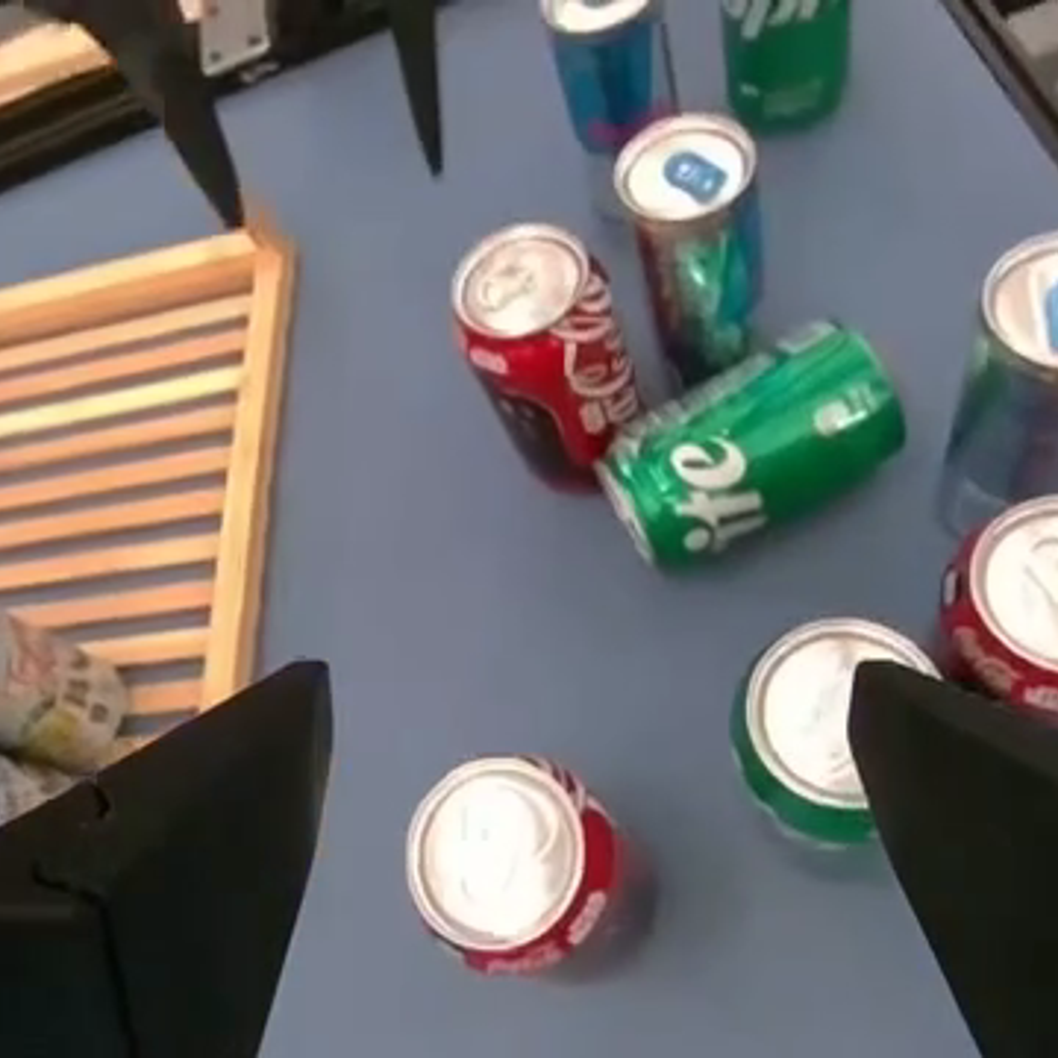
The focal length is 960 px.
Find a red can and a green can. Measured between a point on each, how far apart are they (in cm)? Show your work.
Red can: pixel (515, 862), depth ≈ 27.9 cm
Green can: pixel (821, 721), depth ≈ 27.4 cm
Difference across the image ≈ 9.8 cm
Depth difference = 27.9 − 27.4 = 0.5 cm
Distance = √(difference across the image² + depth difference²) = √(9.8² + 0.5²) = 9.8 cm
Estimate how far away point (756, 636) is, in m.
0.41
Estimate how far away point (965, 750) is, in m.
0.08
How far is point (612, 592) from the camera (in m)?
0.44
